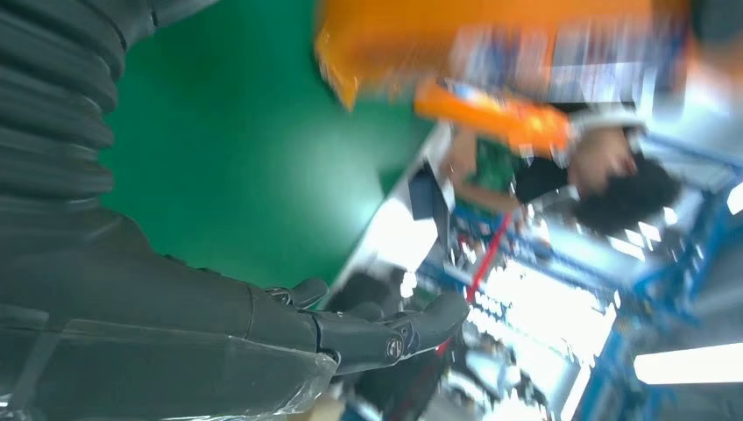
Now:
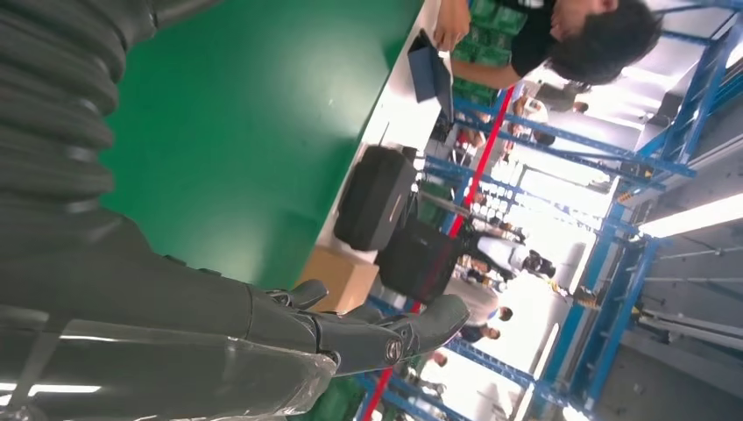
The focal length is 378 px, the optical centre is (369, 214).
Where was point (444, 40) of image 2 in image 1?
[447, 168]
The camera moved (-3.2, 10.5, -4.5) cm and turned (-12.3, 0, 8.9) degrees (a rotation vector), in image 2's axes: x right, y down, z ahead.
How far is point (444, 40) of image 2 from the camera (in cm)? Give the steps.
In image 1: (447, 168)
Lens distortion: small
Corrected for the turn = (447, 168) rotated by (12.3, 0, -8.9) degrees = (436, 70)
Disparity in y = 70 - 40 = 30 px
Pixels from centre = 70 - 214 = -144 px
Depth = (focal length * move down - pixels from centre * move ahead) / disparity = (378 * 10.5 - (-144) * (-4.5)) / 30 = (3969 - 648) / 30 = 3321 / 30 = 110.7 cm
